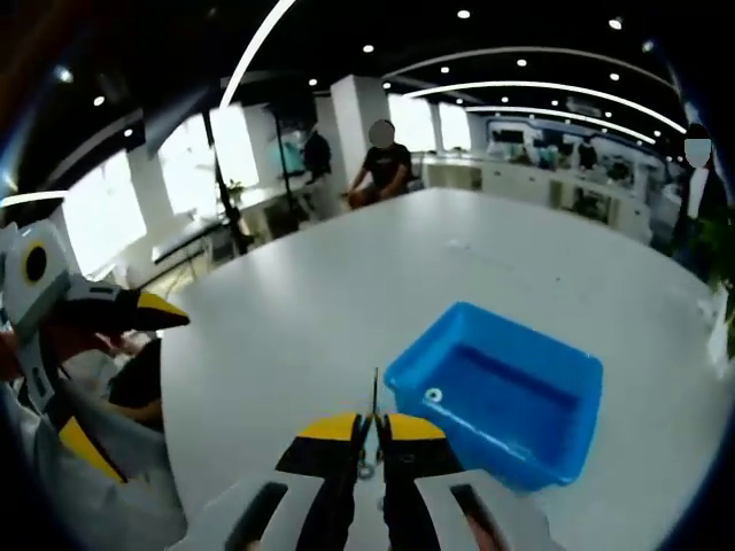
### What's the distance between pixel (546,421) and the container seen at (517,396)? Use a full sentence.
Going straight from pixel (546,421) to the container seen at (517,396) covers 4.2 cm.

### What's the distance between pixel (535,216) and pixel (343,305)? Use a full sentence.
Going straight from pixel (535,216) to pixel (343,305) covers 67.4 cm.

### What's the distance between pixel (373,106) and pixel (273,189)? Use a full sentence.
Going straight from pixel (373,106) to pixel (273,189) covers 220.8 cm.

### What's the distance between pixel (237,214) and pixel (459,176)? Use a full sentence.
Going straight from pixel (237,214) to pixel (459,176) covers 299.7 cm.

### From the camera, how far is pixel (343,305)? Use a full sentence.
Looking through the camera, pixel (343,305) is about 35.6 cm away.

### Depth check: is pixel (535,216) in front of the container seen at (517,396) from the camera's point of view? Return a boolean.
False

